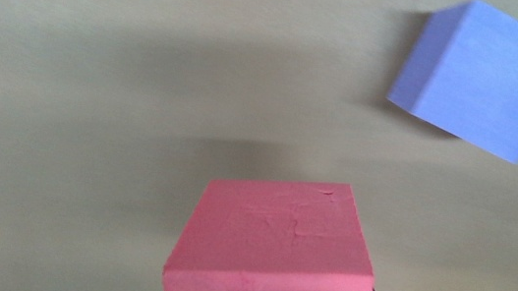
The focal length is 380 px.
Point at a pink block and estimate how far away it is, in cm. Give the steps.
Location: (268, 280)
Endpoints: (163, 274), (372, 274)
Apparent span = 372 - 163 = 209 px
Physical span ≈ 5.8 cm
Depth = focal length * physical span / apparent span = 380 * 5.8 / 209 = 10.5 cm
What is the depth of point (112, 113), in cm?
24.9
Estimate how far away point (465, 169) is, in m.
0.249
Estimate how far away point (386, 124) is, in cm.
24.5
